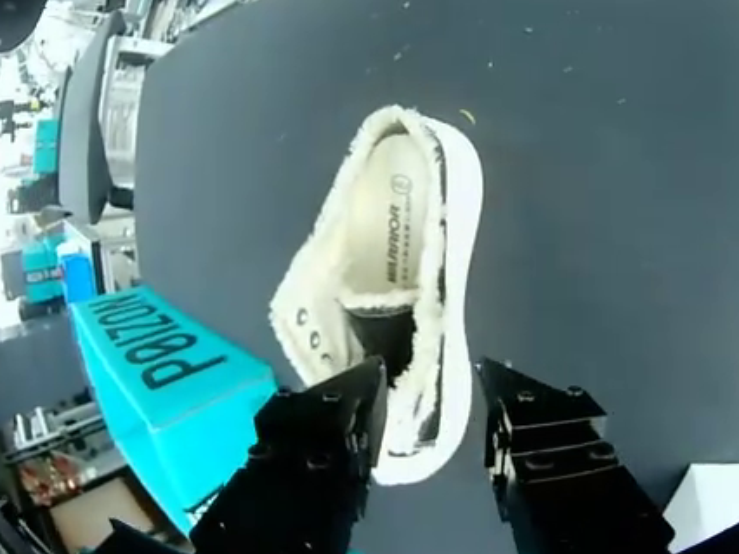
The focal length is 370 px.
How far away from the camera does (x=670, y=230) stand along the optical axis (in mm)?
154

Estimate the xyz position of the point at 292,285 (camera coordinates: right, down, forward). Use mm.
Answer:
(-40, 5, 190)

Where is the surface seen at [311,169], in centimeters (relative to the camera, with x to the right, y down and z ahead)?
(-5.0, -8.7, 29.2)

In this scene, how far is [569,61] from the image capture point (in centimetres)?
16.4

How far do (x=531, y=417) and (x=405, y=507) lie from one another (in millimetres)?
319

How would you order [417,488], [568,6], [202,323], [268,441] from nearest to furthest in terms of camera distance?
[268,441] → [568,6] → [417,488] → [202,323]

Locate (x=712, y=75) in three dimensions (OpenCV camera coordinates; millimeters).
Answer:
(191, -110, 114)

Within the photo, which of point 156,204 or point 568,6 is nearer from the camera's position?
point 568,6

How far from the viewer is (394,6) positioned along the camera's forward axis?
0.718ft

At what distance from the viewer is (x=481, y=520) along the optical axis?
0.276m

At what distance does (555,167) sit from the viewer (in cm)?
18.6

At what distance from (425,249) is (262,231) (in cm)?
21.7

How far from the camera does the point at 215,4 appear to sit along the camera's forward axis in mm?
1360

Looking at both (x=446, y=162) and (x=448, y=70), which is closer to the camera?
(x=446, y=162)

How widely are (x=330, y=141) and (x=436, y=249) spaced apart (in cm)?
15.4

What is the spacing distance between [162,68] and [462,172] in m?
0.545

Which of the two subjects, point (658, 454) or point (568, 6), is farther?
point (658, 454)

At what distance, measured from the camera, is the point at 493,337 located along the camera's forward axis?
23.3 centimetres

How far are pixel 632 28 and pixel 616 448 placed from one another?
280mm

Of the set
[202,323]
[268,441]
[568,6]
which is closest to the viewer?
[268,441]

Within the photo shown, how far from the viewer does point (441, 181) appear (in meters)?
0.179

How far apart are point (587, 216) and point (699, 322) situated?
0.331 feet

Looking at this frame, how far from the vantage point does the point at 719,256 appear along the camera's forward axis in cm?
13.8
